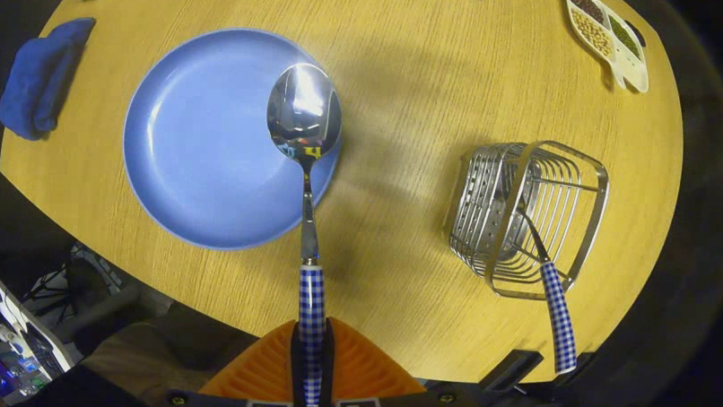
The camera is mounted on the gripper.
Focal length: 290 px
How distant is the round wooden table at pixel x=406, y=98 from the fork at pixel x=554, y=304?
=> Approx. 20.7 cm
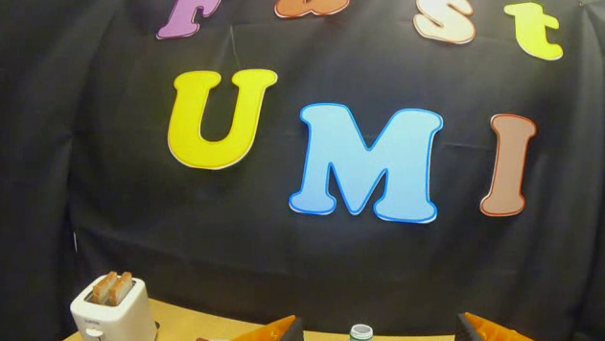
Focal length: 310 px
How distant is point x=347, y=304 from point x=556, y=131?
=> Approx. 74.7 cm
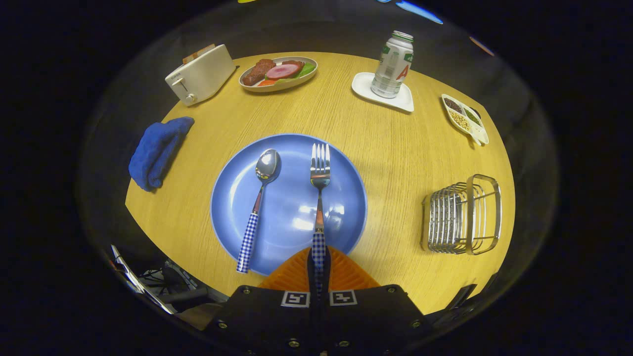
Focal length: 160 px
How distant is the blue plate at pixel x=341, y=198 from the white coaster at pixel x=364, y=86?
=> Approx. 29.1 cm
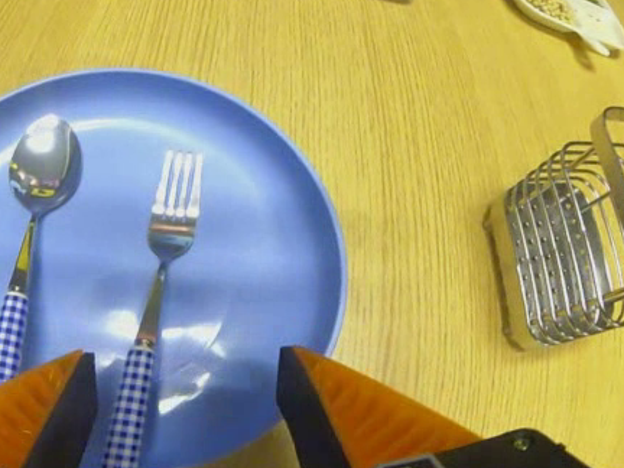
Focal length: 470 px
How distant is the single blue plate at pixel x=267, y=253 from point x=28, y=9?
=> Approx. 25.2 cm
